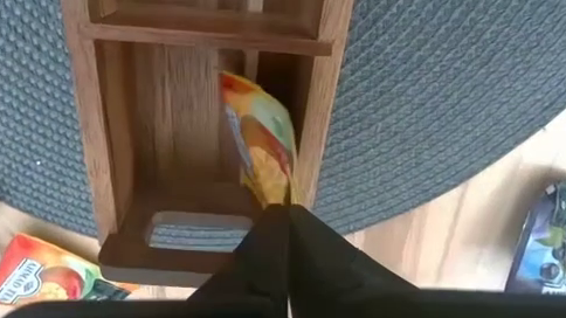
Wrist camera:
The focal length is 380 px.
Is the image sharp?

Not entirely; it looks somewhat soft and blurry, especially on the packet near the gripper.

distance camera the point at (351, 209)
Reply in plain English.

About 7.8 inches from the camera.

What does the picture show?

A dark gripper is at a colorful sachet over a wooden tray on a blue-grey woven mat, with other packets lying on a light wooden surface nearby.

From the viewpoint of this shot, is the point at (22, 171) under 10 inches away?

Yes.

